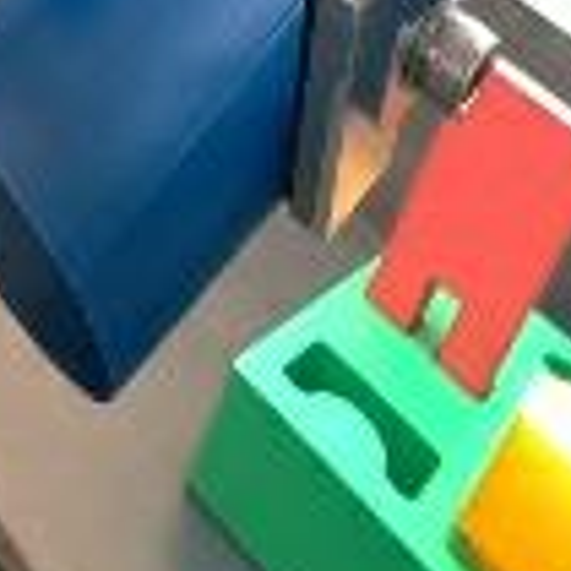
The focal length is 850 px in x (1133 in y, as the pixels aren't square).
Relative to the camera, is the surface at (269,437) farther off than the surface at (57,144)? Answer: Yes.
Measure the straight-line distance from the surface at (388,557) to the surface at (269,437). A rough figure will do. Tell me briefly. Answer: roughly 5 cm
What's the distance from my viewpoint to the surface at (388,557)? A rough figure will do. Tell me briefly. Answer: 31 cm, roughly.
In this picture, how far from the camera is the surface at (334,524)? A rough figure will do. Tell me briefly. Answer: It's 32 cm away.
